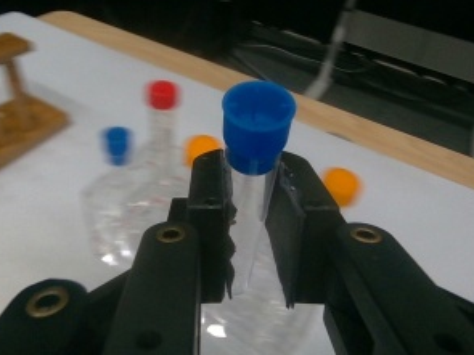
(1) If this photo were mirrored by mistake, on which side of the blue-capped tube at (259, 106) would the red cap at (163, 89) appear, right or left?
(A) left
(B) right
Solution: (B)
(2) If the arm slides the red cap at (163, 89) to the left in the image, does that move it away from or toward the blue-capped tube?
(A) toward
(B) away from
Solution: (B)
(3) If the blue-capped tube gets picked up only if it is not closer to the camera than the red cap at (163, 89), does the blue-capped tube get picked up?
(A) no
(B) yes
Solution: (A)
